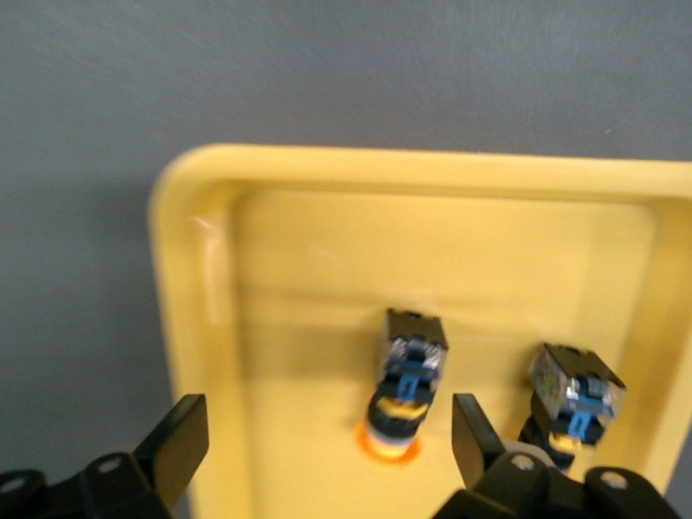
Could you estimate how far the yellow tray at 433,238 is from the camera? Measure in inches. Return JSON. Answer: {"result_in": 8.5}
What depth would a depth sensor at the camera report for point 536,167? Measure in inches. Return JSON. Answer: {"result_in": 6.9}
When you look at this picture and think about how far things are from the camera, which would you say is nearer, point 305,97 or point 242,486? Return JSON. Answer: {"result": "point 305,97"}
